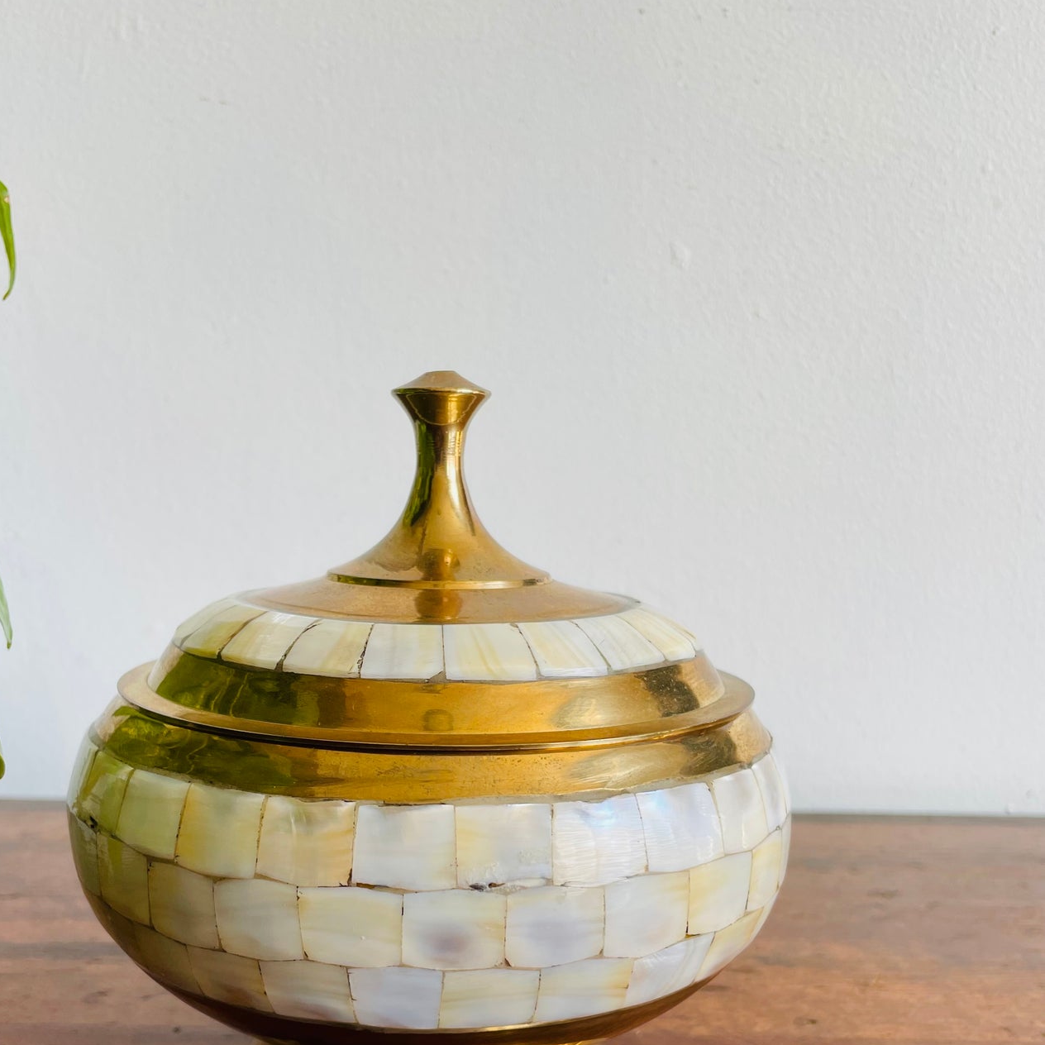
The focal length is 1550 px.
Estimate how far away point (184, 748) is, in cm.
31.6
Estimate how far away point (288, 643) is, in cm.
31.9
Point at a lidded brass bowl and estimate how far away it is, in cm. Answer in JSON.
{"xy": [427, 850], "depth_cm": 29.3}
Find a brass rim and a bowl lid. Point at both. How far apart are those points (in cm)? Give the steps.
Brass rim: at (426, 769), depth ~ 29.7 cm
Bowl lid: at (436, 640), depth ~ 31.4 cm
Offset across the image ~ 2.6 cm
Depth offset = 31.4 - 29.7 = 1.7 cm
Total distance = sqrt(offset across the image**2 + depth offset**2) = sqrt(2.6**2 + 1.7**2) = 3.1 cm
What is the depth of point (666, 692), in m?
0.327
